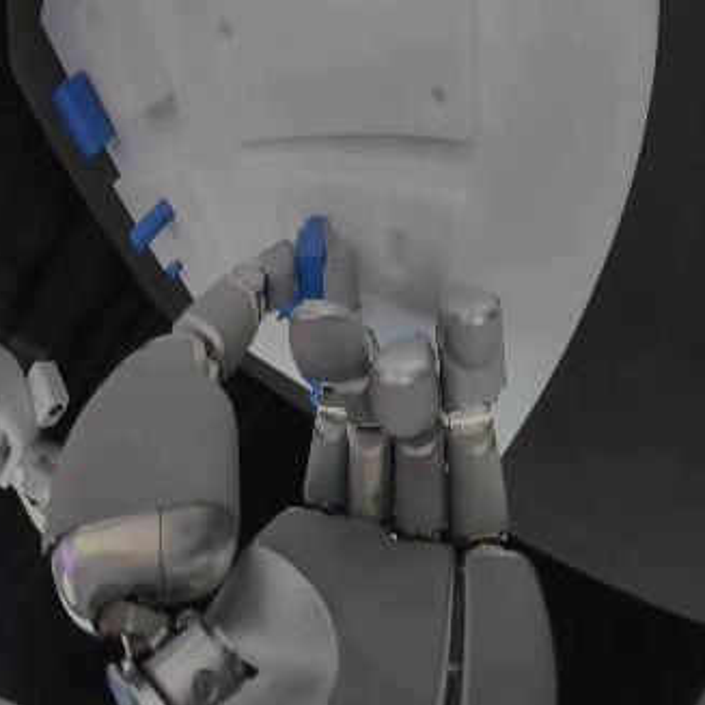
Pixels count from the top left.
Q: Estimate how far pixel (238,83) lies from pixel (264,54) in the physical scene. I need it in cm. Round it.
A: 2
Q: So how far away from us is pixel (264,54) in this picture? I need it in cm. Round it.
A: 8
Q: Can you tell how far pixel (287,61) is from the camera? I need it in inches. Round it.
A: 3
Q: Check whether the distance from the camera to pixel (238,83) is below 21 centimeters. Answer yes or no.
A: Yes
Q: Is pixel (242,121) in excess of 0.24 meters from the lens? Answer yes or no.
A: No
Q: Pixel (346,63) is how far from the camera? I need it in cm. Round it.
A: 7
